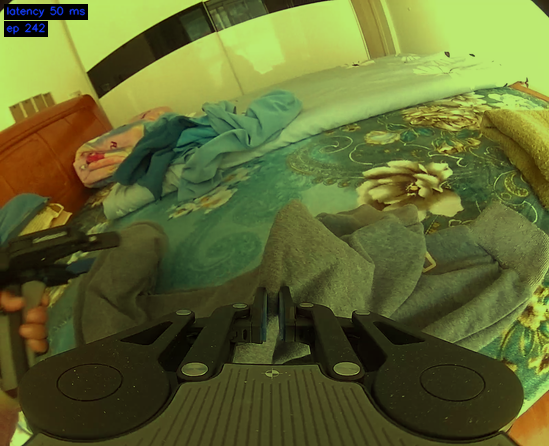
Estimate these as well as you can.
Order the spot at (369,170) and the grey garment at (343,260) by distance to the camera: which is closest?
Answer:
The grey garment at (343,260)
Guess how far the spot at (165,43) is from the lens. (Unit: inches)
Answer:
Roughly 53 in
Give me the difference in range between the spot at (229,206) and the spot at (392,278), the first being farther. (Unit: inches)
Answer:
Roughly 11 in
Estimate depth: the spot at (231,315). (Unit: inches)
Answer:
Roughly 4 in
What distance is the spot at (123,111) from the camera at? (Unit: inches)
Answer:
Roughly 62 in
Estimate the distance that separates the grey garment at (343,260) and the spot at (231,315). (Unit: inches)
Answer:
Roughly 3 in
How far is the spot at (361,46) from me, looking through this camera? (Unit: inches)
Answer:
Roughly 59 in
